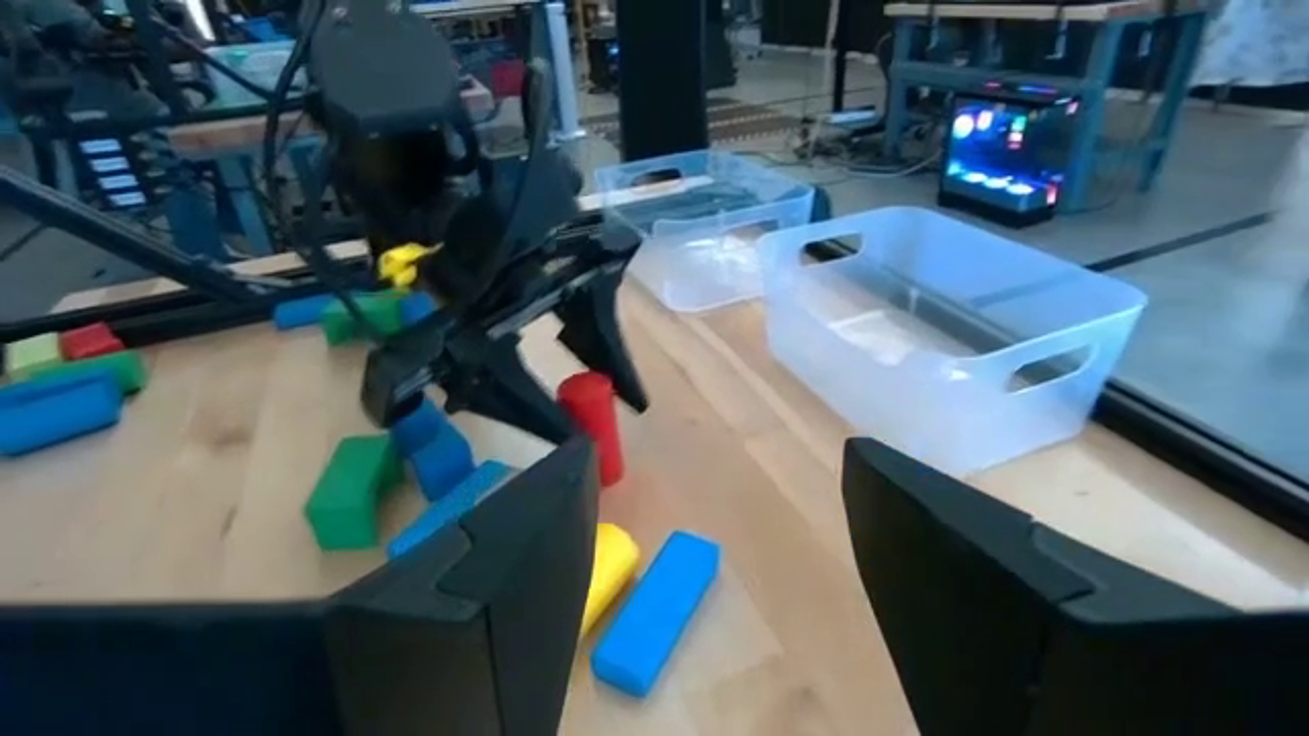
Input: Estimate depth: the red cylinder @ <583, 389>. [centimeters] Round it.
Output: I'd say 34 cm.
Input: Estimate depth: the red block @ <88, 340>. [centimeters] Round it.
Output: I'd say 54 cm.
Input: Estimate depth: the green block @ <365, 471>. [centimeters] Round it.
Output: I'd say 35 cm.
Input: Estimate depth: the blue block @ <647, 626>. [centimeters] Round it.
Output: I'd say 27 cm.
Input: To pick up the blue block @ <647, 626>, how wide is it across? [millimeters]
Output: 26 mm, roughly.
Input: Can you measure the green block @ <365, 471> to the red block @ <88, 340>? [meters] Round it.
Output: Around 0.36 m, point to point.
